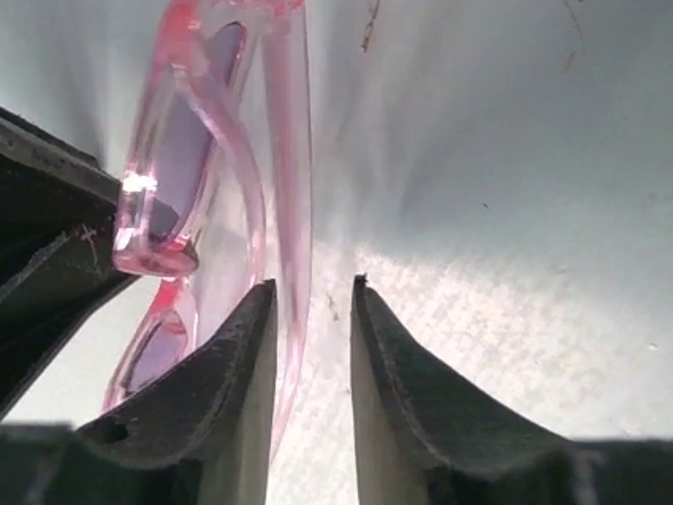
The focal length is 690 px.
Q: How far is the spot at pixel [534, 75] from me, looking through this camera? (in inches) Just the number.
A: 5.3
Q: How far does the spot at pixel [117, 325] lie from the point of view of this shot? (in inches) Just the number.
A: 7.7
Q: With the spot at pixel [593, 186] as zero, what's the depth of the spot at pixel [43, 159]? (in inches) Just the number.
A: -1.4
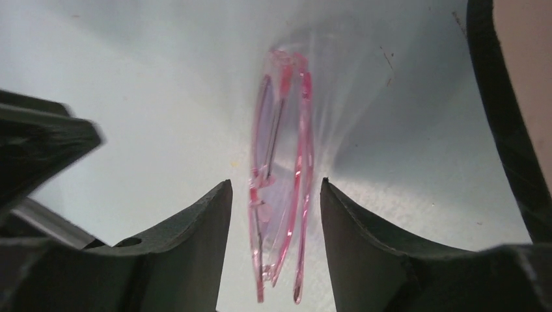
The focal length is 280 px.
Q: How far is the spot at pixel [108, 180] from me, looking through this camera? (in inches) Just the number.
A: 9.4
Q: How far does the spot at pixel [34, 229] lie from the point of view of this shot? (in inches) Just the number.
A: 12.6
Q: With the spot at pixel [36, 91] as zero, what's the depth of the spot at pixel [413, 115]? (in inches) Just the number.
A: -3.7
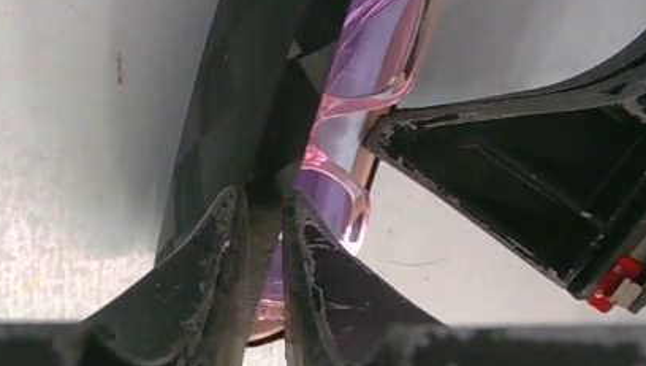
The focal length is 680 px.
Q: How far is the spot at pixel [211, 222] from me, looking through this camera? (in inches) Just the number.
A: 4.7
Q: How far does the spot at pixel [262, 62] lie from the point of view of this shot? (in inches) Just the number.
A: 6.0
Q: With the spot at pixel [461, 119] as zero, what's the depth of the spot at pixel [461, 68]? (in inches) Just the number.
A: 2.1
